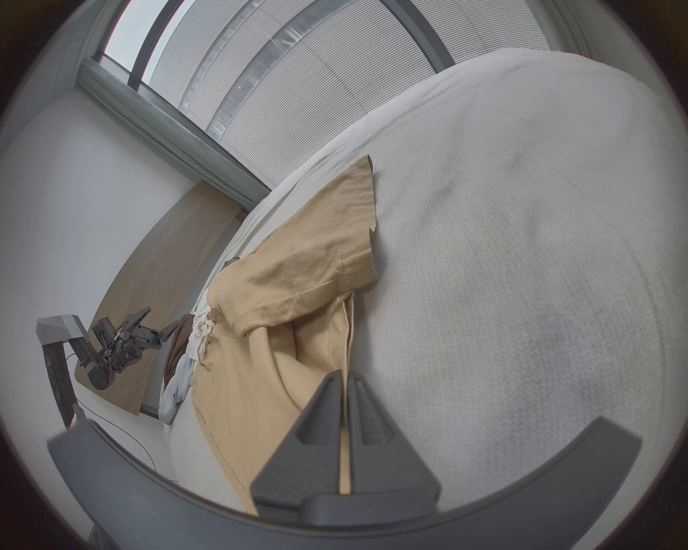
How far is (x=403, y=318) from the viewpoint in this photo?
4.01 inches

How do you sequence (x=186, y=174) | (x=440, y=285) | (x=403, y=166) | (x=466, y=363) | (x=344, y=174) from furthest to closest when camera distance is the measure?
(x=186, y=174), (x=344, y=174), (x=403, y=166), (x=440, y=285), (x=466, y=363)

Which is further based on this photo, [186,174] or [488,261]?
[186,174]

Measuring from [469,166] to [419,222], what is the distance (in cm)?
7.3

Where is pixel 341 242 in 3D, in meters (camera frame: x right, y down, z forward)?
(-0.001, -0.023, 0.124)

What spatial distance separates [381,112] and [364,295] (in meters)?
0.730

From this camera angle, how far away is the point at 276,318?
12.4 centimetres

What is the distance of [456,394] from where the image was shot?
63 mm

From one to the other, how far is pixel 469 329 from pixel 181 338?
0.726 metres

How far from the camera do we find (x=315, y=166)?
0.587 meters

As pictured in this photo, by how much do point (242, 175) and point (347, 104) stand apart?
82.8 cm

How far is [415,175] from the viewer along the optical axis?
17.2 cm

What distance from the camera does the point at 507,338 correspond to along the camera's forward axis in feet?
0.199

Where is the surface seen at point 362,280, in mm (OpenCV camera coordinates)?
(13, 3, 121)

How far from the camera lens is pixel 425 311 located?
3.73 inches

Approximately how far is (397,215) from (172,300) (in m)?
1.168

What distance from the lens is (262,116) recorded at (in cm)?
86.8

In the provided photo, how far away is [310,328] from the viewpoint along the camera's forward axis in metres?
0.126

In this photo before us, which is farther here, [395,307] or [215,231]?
[215,231]

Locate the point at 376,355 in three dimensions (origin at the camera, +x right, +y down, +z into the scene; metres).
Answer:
(0.019, 0.046, 0.100)

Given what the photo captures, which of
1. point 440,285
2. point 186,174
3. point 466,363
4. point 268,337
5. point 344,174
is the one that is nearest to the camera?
point 466,363

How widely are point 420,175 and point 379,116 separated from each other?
518 mm

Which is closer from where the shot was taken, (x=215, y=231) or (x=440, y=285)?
(x=440, y=285)
